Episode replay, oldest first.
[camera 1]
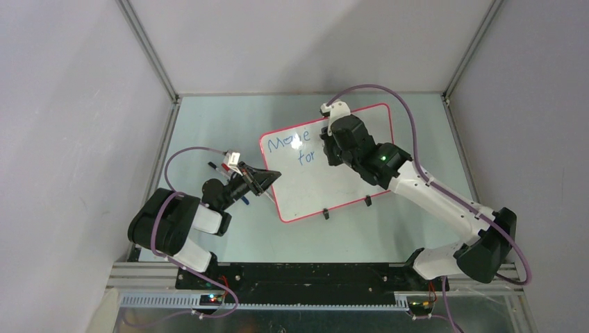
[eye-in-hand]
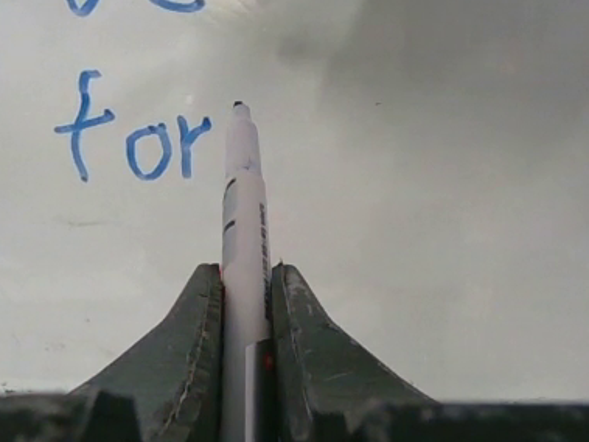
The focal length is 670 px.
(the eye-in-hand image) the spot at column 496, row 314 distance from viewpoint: 28.5 centimeters.
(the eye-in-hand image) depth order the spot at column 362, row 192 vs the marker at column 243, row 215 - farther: The spot at column 362, row 192.
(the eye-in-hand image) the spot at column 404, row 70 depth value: 21.0 centimeters.
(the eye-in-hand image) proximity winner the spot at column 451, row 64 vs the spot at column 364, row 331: The spot at column 451, row 64.
